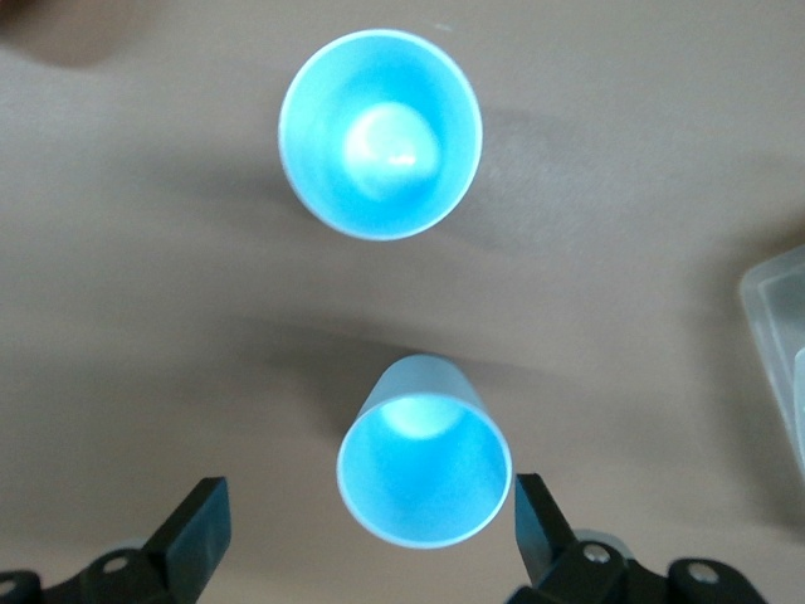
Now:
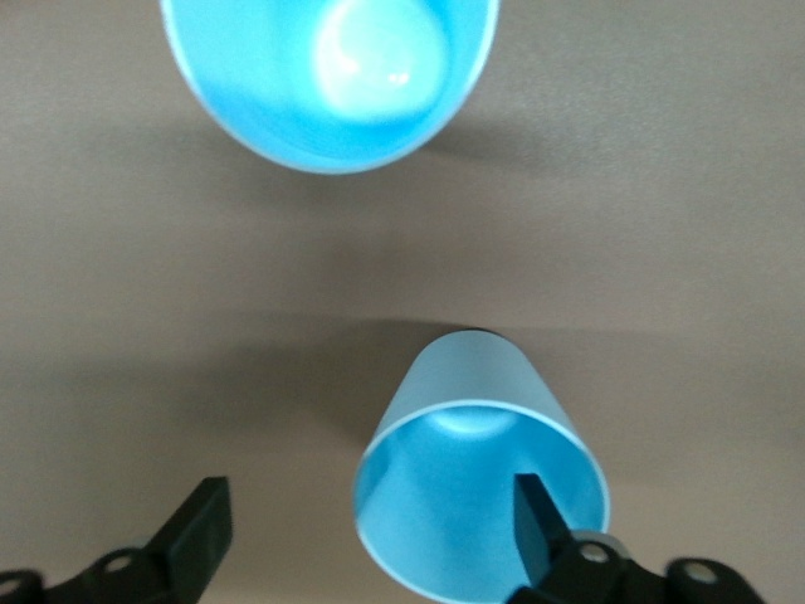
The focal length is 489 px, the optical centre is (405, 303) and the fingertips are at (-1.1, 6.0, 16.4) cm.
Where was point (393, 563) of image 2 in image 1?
[363, 513]
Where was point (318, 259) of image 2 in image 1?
[317, 285]
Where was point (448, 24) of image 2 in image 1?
[442, 141]
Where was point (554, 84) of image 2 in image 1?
[507, 191]
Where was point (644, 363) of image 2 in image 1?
[548, 394]
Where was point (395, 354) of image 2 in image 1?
[368, 365]
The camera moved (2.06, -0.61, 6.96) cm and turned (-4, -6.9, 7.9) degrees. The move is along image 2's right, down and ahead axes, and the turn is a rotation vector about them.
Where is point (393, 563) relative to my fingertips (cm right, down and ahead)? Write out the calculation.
Match in image 1: (363, 513)
Lens distortion: small
Corrected for the turn = (363, 513) rotated by (4, 6.9, -7.9) degrees = (448, 473)
Shift in y = 473 - 563 = -90 px
Pixels from centre = 473 - 303 = 170 px
Depth = (focal length * move down - pixels from centre * move ahead) / shift = (489 * (-0.61) - 170 * 6.96) / (-90) = (-298.29 - 1183.2) / (-90) = -1481.49 / (-90) = 16.5 cm
Right of the camera = (x - centre x) * depth / focal length = (393 - 405) * 16.5 / 489 = -0.4 cm
Down from the camera = (y - centre y) * depth / focal length = (563 - 303) * 16.5 / 489 = 8.8 cm
Offset = (right, down, depth) - fingertips = (-0.4, 8.8, 16.5) - (-1.1, 6.0, 16.4) = (0.7, 2.8, 0.1) cm
Is that point where the fingertips would close? no
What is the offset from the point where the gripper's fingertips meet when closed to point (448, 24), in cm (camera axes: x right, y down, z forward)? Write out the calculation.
Match in image 1: (442, 141)
Lens distortion: small
Corrected for the turn = (442, 141) rotated by (4, 6.9, -7.9) degrees = (478, 92)
Shift in y = 92 - 24 = 68 px
Pixels from centre = 92 - 303 = -211 px
Depth = (focal length * move down - pixels from centre * move ahead) / shift = (489 * (-0.61) - (-211) * 6.96) / 68 = (-298.29 - (-1468.56)) / 68 = 1170.27 / 68 = 17.2 cm
Right of the camera = (x - centre x) * depth / focal length = (448 - 405) * 17.2 / 489 = 1.5 cm
Down from the camera = (y - centre y) * depth / focal length = (24 - 303) * 17.2 / 489 = -9.8 cm
Offset = (right, down, depth) - fingertips = (1.5, -9.8, 17.2) - (-1.1, 6.0, 16.4) = (2.6, -15.8, 0.8) cm
Is that point where the fingertips would close? no
